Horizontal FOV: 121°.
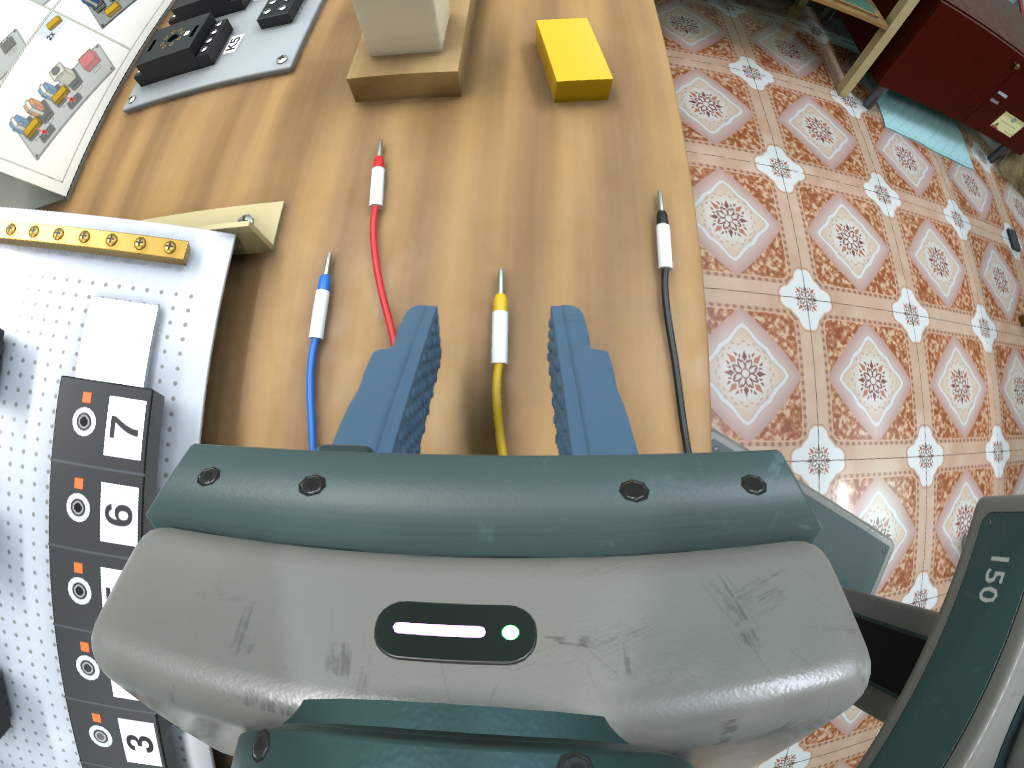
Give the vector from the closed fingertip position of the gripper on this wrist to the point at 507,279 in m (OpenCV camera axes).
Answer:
(0.004, -0.028, 0.045)

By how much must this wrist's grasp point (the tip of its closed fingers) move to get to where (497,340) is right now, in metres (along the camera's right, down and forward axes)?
(0.000, 0.000, 0.034)

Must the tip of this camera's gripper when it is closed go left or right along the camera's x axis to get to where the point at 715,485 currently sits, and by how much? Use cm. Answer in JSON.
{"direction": "right", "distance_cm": 3.8}

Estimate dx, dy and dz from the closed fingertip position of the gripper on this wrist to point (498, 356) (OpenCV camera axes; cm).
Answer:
(0.1, 0.7, 3.2)

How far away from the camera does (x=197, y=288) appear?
0.590 ft

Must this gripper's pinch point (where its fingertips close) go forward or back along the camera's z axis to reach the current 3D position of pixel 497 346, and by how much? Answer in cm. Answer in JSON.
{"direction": "forward", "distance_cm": 3.3}

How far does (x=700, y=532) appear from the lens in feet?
0.211

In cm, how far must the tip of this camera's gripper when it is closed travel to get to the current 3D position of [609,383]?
5.6

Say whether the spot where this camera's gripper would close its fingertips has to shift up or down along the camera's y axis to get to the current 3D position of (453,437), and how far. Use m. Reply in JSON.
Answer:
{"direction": "down", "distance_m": 0.039}

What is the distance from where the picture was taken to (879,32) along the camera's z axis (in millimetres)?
899

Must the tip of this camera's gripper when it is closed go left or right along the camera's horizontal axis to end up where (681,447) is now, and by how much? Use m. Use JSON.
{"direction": "right", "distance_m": 0.077}

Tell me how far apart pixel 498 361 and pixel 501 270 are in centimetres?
4.1

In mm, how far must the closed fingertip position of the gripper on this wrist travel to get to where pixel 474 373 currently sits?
41

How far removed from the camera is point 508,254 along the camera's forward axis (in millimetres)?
210

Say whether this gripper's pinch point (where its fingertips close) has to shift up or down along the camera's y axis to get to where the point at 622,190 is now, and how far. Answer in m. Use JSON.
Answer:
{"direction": "up", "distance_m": 0.075}

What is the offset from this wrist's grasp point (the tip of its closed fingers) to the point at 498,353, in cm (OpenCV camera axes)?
(0.1, 0.6, 3.2)

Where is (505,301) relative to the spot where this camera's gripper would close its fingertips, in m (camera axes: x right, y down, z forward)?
(0.003, -0.017, 0.038)

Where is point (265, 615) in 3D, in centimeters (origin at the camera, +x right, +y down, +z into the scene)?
(-3.1, 2.9, 5.1)
